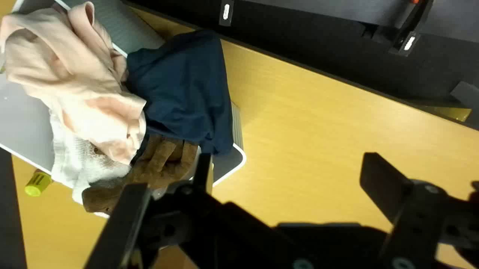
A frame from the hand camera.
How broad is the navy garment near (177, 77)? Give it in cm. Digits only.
11.6
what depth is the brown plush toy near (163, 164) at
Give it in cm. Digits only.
51.7
